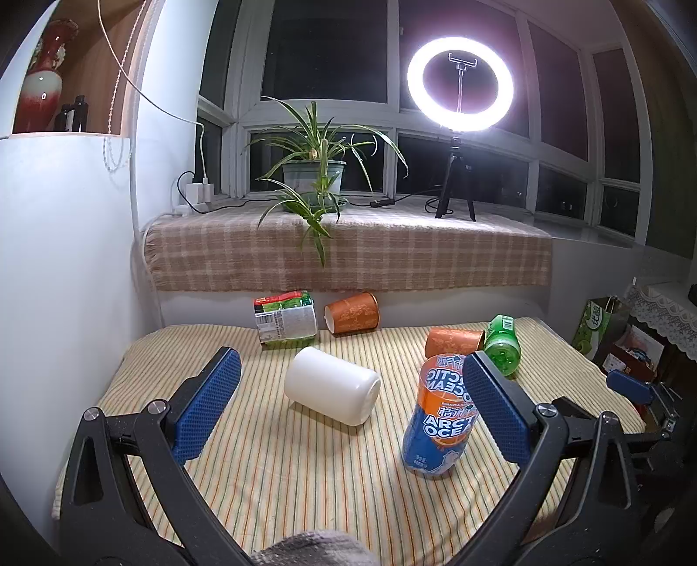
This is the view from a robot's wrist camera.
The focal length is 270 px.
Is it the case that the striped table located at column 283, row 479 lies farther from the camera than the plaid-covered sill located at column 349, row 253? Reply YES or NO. NO.
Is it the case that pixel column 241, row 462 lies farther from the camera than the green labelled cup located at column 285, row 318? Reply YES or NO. NO.
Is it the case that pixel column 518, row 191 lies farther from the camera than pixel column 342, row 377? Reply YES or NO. YES.
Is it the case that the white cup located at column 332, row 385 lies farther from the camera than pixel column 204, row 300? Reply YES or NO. NO.
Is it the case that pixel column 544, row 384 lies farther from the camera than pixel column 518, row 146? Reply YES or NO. NO.
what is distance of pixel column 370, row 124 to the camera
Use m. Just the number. 1.073
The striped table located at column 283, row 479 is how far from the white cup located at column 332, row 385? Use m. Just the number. 0.117
